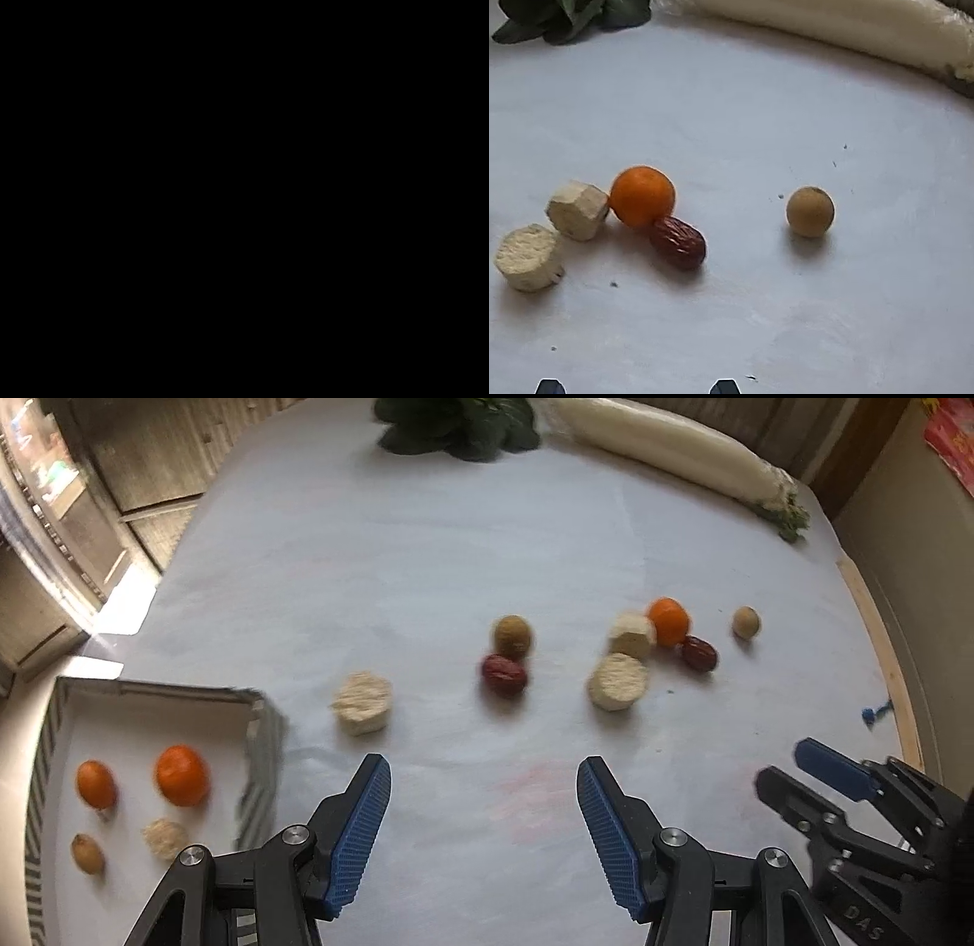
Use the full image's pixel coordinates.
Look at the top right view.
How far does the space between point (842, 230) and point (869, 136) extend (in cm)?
8.5

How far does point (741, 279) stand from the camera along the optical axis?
0.646 ft

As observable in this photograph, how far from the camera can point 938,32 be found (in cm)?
30.4

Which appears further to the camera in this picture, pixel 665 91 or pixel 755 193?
pixel 665 91

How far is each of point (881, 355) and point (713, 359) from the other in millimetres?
75

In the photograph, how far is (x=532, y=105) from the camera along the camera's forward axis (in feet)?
0.945

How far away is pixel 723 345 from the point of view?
0.174 meters

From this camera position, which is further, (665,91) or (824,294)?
(665,91)

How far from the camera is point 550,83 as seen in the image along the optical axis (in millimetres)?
309

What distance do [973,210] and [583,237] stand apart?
0.226 m

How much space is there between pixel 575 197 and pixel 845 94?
0.205m

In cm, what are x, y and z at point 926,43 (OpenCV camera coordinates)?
(16.1, -12.8, 31.3)

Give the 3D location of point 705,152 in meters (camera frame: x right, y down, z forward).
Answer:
(-0.014, -0.026, 0.254)

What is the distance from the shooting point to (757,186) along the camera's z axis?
237mm

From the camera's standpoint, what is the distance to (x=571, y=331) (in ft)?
0.568

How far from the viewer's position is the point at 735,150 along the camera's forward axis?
0.841ft

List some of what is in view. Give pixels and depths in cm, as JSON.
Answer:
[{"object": "lone brown fruit", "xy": [810, 210], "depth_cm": 20.5}, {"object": "orange", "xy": [642, 196], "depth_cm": 19.7}, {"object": "long white radish", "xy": [824, 9], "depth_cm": 32.6}]

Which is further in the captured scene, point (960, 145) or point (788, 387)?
point (960, 145)
